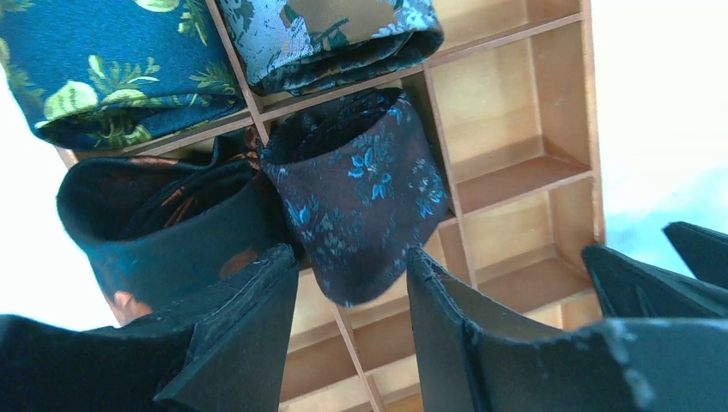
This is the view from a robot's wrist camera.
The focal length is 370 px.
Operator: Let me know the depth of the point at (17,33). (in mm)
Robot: 117 mm
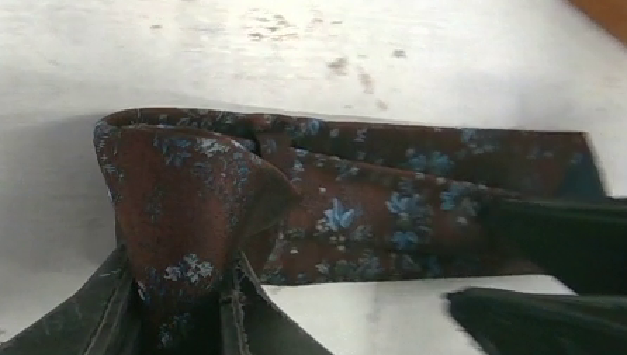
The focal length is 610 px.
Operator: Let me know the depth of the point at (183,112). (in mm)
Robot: 196 mm
